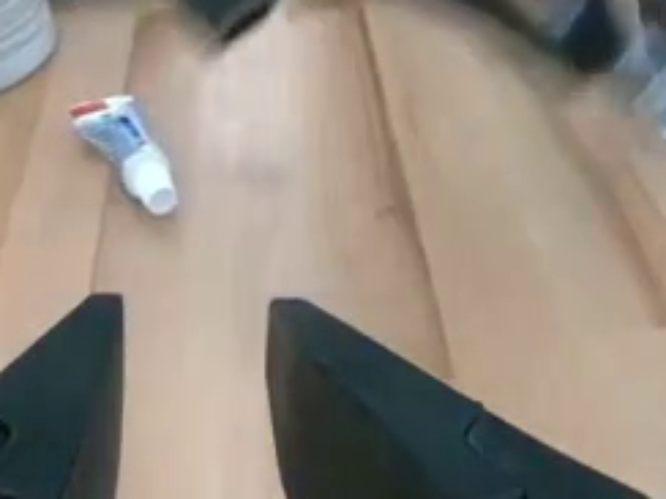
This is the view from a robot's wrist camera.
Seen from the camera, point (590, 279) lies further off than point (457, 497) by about 293 millimeters.
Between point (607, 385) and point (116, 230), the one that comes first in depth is point (607, 385).
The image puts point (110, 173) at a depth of 421 millimeters.
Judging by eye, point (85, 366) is 80 millimeters from the camera.
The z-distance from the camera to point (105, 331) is 89 millimeters.
